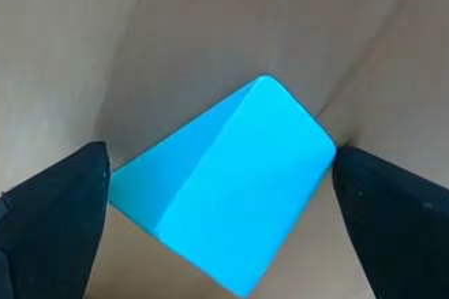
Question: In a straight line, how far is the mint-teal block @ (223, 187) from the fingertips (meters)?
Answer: 0.015

